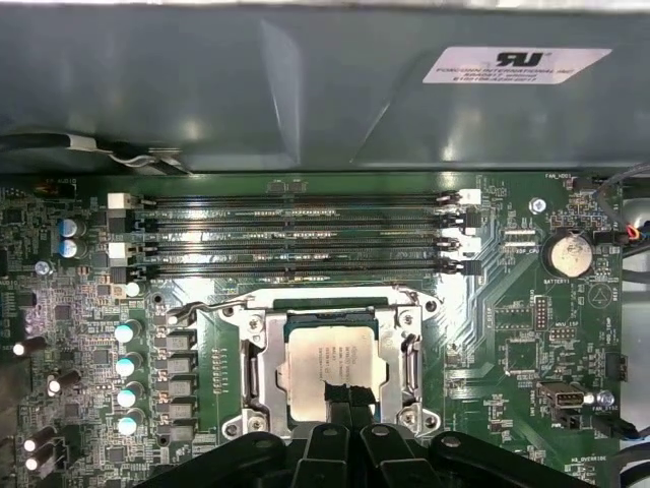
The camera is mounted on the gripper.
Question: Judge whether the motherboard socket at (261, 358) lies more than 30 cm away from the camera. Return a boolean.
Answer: false

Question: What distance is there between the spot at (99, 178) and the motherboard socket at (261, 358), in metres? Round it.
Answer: 0.11

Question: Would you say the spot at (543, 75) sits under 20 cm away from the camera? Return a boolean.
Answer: true

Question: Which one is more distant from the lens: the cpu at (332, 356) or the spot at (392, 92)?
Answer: cpu at (332, 356)

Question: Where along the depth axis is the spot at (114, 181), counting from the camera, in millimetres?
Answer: 183

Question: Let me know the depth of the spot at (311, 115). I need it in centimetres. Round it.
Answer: 11

